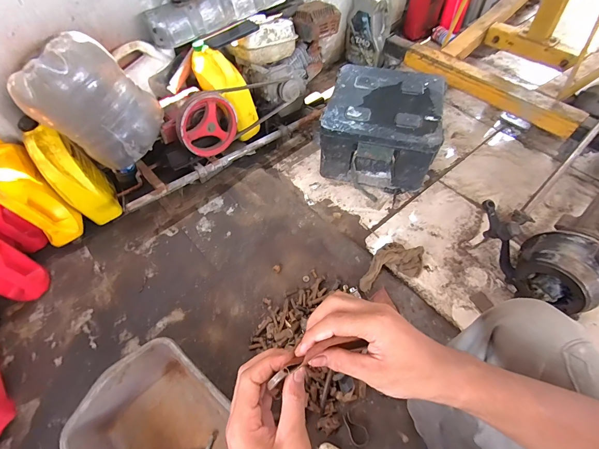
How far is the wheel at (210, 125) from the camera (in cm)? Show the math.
Endpoints: (206, 91), (206, 158)
Real span ≈ 21.0 cm
Span in pixels = 158 − 91 = 67 px
Focal length ≈ 310 px
Depth = focal length × real span ÷ span in pixels = 310 × 21.0 ÷ 67 = 97.2 cm
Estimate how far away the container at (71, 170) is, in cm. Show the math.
Endpoints: (20, 119), (115, 219)
Real span ≈ 43.7 cm
Span in pixels = √((115 − 20)² + (219 − 119)²) = 138 px
Depth = focal length × real span ÷ span in pixels = 310 × 43.7 ÷ 138 = 98.2 cm
